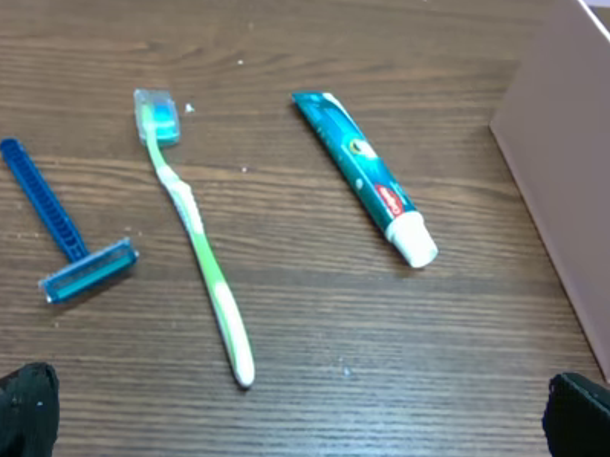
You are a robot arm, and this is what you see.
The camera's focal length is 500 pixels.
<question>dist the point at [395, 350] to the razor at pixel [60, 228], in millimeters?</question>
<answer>The distance is about 174 millimeters.</answer>
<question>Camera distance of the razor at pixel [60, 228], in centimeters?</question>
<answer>I'd estimate 24.6 centimeters.</answer>
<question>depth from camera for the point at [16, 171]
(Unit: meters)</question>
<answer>It's 0.264 meters away.</answer>
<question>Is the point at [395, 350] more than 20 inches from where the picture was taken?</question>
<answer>Nope.</answer>
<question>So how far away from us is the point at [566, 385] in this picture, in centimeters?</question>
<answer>Close to 9.0 centimeters.</answer>
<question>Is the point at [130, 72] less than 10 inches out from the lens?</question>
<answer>Nope.</answer>
